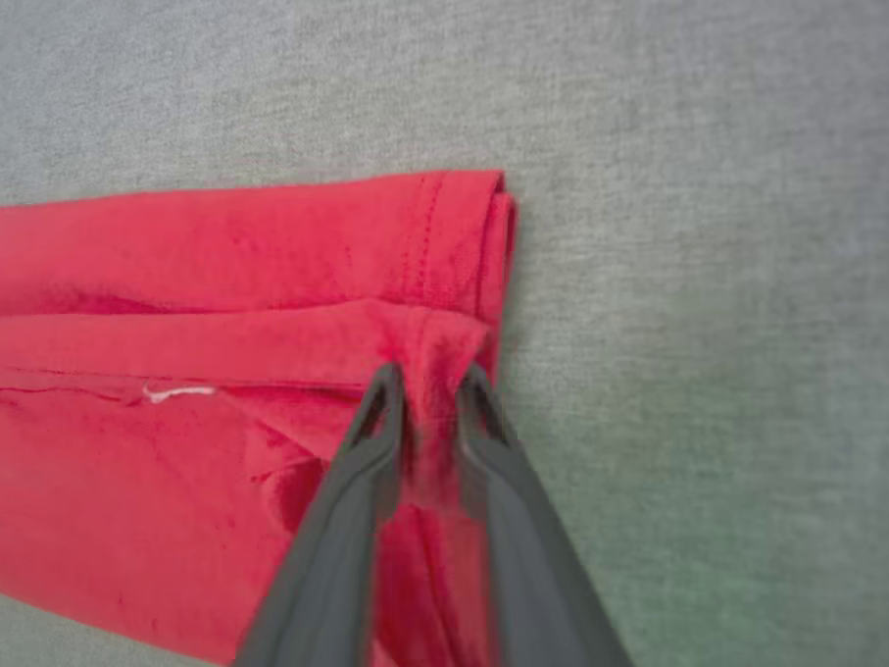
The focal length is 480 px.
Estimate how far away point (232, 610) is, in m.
0.13
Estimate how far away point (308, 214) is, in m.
0.13
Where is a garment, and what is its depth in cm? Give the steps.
Position in the image: (94, 361)
Edges: (154, 193), (154, 643)
Size in pixels = 643 - 193 = 450 px
Real size: about 14.0 cm
Depth = focal length * real size / size in pixels = 480 * 14.0 / 450 = 14.9 cm
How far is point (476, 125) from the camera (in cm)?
12.2
